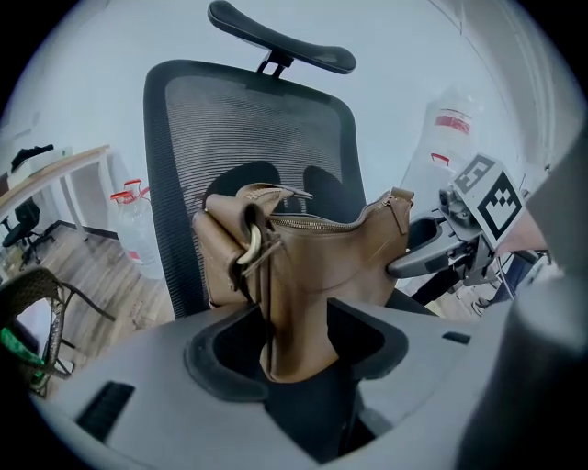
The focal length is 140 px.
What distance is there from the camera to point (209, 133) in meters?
0.170

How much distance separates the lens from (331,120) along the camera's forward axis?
12.81 inches

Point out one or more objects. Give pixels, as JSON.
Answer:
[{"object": "mesh backrest", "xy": [248, 119]}, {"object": "zip", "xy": [330, 224]}]

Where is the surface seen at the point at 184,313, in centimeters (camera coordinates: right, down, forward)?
(-14.9, 10.8, 14.1)

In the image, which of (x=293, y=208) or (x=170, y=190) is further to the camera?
(x=293, y=208)

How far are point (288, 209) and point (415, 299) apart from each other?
42.5 centimetres

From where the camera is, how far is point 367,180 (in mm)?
651

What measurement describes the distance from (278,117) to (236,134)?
0.368 feet

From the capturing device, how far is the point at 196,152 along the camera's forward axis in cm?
15.9

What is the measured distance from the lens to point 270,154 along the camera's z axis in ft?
0.715

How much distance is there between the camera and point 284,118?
24.5 centimetres

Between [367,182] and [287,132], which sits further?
[367,182]

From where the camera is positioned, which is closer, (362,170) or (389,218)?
(389,218)

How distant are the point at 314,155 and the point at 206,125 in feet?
0.699

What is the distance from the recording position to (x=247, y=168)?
19.5 cm

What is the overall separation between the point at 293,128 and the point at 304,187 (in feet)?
0.459

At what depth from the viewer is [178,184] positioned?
5.75 inches

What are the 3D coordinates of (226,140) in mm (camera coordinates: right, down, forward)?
(-109, -146, 182)
